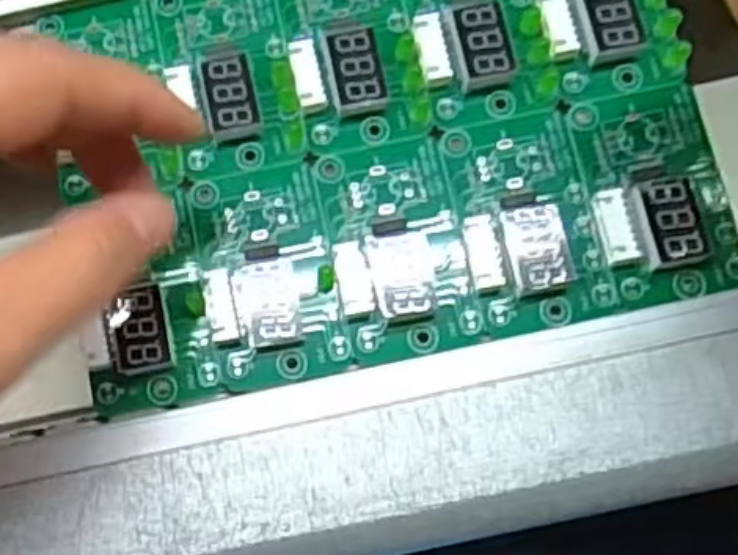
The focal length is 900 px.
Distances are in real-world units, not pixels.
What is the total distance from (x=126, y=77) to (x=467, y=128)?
109 millimetres

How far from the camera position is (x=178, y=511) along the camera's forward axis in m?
0.222

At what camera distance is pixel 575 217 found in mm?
265

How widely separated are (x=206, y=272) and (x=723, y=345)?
0.448 feet

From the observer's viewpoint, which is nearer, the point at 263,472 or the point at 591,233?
the point at 263,472

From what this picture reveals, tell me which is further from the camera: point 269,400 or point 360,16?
point 360,16

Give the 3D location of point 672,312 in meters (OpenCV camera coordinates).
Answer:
(0.080, 0.010, 0.254)

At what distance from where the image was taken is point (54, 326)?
0.183 meters

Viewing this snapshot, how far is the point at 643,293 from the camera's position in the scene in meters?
0.257

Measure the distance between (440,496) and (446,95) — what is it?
116mm

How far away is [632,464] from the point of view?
0.234m

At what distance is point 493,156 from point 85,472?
0.144 m

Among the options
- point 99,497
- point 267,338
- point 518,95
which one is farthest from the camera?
point 518,95

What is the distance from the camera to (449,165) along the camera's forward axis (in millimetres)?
266

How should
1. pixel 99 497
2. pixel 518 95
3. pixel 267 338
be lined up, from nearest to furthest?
pixel 99 497
pixel 267 338
pixel 518 95

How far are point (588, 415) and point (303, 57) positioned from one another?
0.128 meters

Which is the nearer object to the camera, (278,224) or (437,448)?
(437,448)

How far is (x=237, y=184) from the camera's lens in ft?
0.856

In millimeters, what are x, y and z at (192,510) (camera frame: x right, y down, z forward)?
(-45, 59, 222)

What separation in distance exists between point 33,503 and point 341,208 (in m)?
0.117

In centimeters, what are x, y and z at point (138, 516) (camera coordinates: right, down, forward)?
(-5.8, 6.1, 22.1)

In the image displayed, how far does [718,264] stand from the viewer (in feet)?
0.859

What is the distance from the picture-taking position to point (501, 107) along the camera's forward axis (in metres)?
0.273
